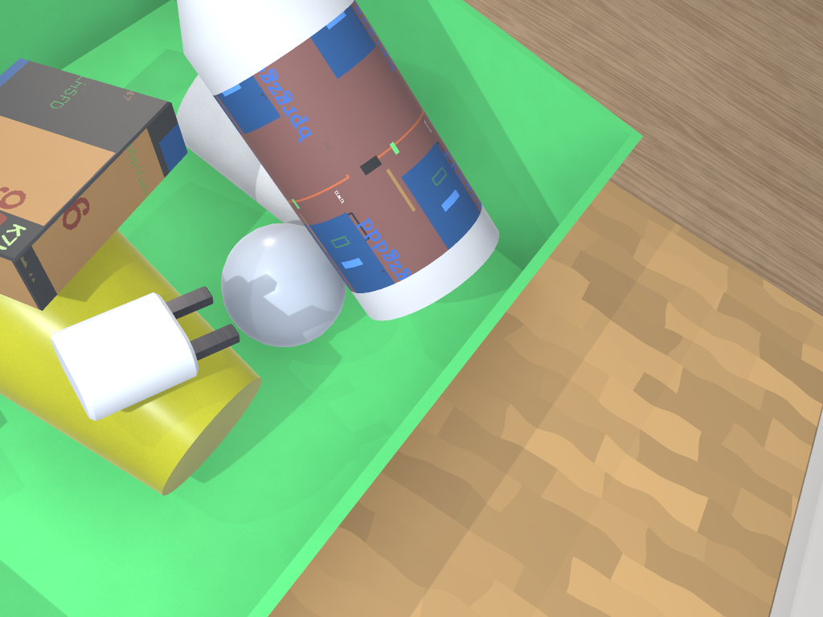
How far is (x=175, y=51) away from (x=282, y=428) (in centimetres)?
22.7

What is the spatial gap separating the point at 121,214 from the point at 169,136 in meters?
0.04

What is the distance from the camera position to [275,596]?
29.8cm

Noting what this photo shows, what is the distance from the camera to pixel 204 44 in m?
0.37

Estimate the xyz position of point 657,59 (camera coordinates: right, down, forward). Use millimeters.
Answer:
(533, -540, 2188)

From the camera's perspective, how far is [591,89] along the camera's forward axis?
6.781 feet

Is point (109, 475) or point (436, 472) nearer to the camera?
point (109, 475)

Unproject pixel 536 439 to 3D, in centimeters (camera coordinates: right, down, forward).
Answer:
(6.2, 6.5, 50.1)

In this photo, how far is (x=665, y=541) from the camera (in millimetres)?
495

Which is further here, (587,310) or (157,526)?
(587,310)

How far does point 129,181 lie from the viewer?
36.1 cm

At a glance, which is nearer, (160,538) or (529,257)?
(160,538)

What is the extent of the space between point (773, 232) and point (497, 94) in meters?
1.69

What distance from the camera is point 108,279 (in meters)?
0.38

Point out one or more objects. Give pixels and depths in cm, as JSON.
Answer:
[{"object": "plug", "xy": [135, 351], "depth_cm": 34.5}, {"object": "ball", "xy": [281, 286], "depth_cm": 43.3}]

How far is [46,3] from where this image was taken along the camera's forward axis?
46.8cm

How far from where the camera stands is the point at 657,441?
52.5cm

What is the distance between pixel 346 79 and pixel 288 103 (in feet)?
0.08
